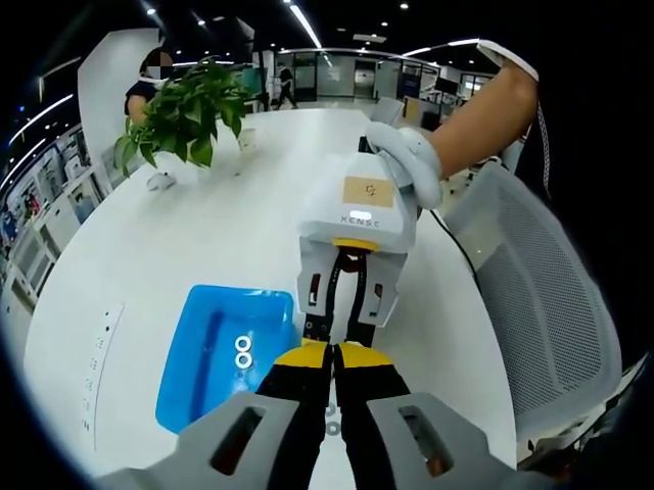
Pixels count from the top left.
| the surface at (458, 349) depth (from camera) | 0.209 m |
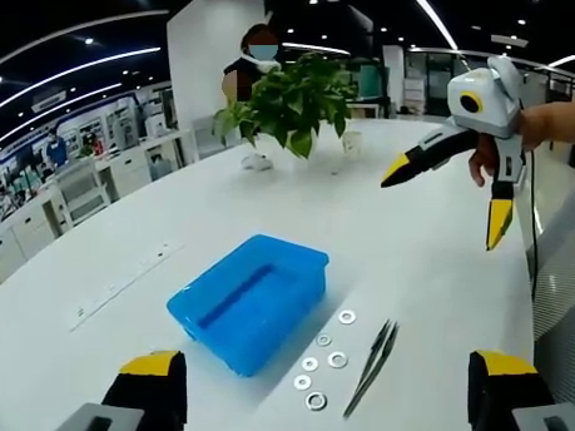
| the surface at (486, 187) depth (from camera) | 0.534 m |
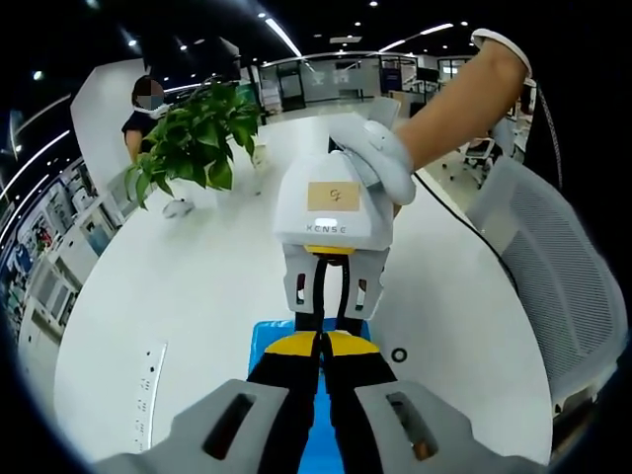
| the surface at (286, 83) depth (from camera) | 5.061 m |
